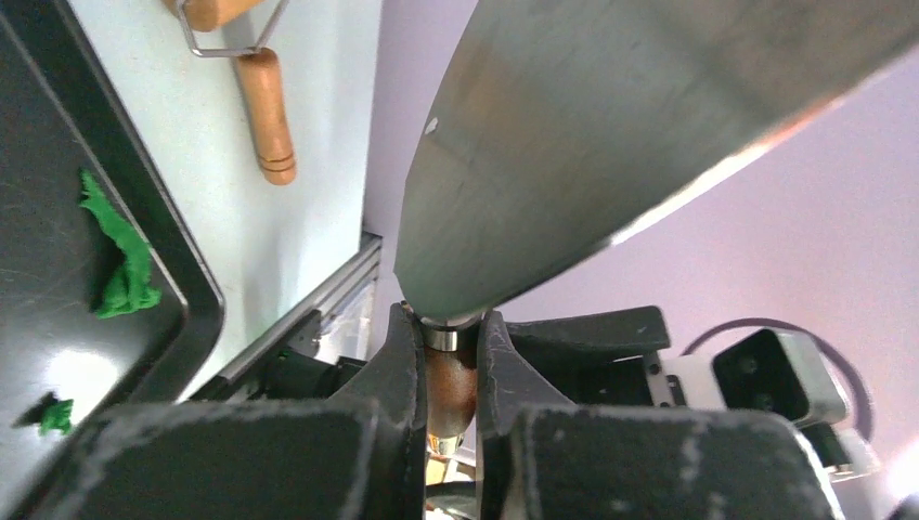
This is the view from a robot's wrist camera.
the brown wooden handle at (257, 65) grasp width: 0.027 m
camera-to-black tray at (126, 358) distance: 0.315 m
